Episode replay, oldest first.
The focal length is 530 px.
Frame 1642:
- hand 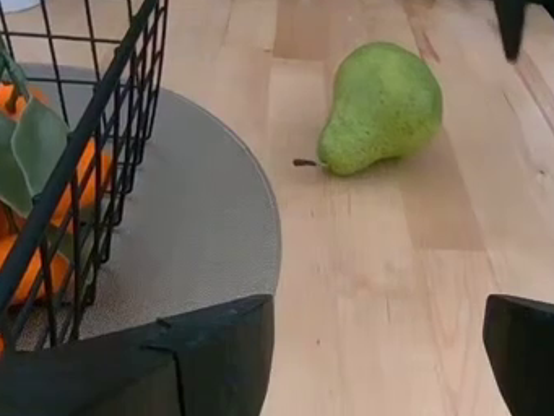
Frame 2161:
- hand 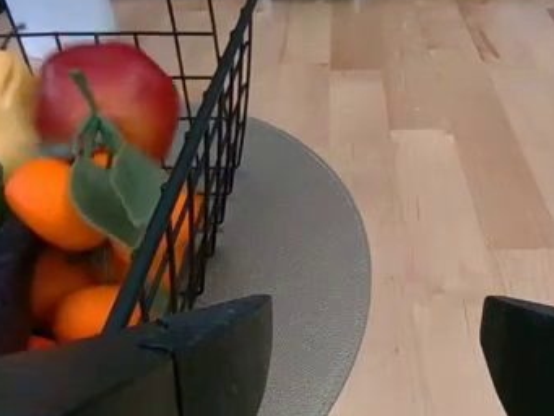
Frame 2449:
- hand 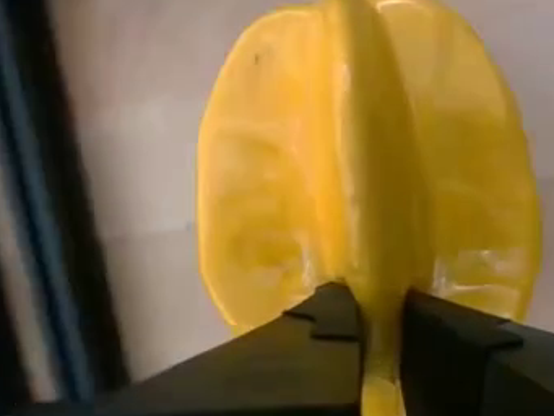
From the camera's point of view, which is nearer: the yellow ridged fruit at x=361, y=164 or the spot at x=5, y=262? the yellow ridged fruit at x=361, y=164
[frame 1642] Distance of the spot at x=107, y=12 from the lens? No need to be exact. about 572 mm
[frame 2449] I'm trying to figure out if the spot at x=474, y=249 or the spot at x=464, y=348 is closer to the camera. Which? the spot at x=464, y=348
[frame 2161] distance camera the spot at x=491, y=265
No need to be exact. about 297 mm
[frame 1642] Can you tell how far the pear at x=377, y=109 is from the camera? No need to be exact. about 346 mm
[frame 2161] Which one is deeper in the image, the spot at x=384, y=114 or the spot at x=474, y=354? the spot at x=384, y=114
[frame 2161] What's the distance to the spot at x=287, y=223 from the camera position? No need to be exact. about 339 mm
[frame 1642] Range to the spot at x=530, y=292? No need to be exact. about 290 mm
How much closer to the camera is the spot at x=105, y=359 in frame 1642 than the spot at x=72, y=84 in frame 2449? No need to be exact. 138 mm
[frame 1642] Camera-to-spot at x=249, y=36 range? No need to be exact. about 520 mm
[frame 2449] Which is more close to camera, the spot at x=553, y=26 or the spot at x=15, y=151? the spot at x=553, y=26
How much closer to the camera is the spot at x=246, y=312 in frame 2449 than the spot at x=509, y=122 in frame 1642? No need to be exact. 312 mm
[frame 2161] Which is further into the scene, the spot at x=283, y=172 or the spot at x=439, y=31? the spot at x=439, y=31
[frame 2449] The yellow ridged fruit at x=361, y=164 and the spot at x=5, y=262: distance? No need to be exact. about 177 mm
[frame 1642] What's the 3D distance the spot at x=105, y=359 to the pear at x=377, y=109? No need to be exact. about 310 mm
